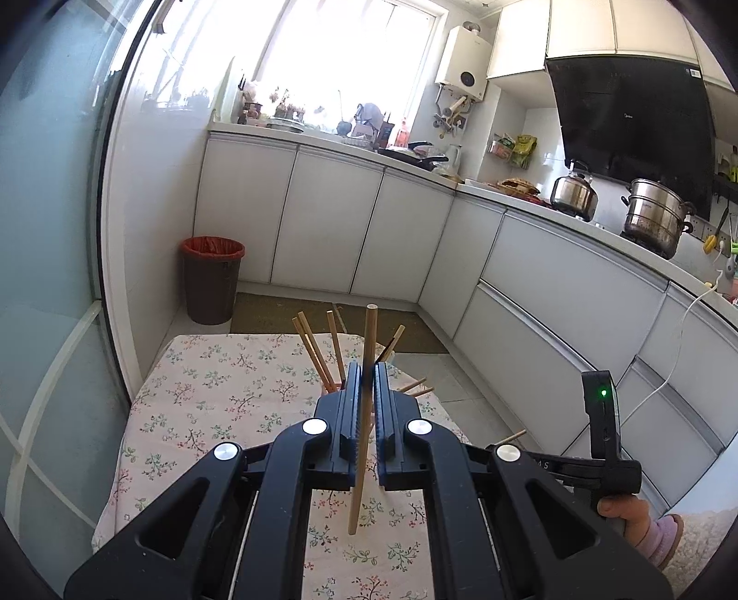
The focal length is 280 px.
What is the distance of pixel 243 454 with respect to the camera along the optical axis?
0.216ft

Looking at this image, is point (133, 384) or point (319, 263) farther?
point (319, 263)

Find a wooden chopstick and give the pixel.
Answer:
[365,391]

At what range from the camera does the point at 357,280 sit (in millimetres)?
1434

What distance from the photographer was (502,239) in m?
1.04

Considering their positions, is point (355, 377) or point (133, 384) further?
point (133, 384)

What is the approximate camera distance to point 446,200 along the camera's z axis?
1.35 metres

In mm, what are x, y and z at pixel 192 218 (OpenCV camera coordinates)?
(-764, -359, 1022)

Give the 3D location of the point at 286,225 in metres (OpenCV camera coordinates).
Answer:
(-0.366, -0.337, 1.194)

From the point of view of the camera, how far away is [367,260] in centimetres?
139.5

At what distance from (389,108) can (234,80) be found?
3.563 ft

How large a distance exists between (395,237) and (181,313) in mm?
1057

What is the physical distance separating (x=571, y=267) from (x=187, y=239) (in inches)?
54.65

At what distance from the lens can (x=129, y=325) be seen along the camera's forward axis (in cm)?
36.2

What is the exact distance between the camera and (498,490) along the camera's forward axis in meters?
0.06

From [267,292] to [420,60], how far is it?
1912 millimetres

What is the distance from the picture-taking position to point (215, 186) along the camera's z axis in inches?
39.81

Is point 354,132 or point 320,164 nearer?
point 320,164
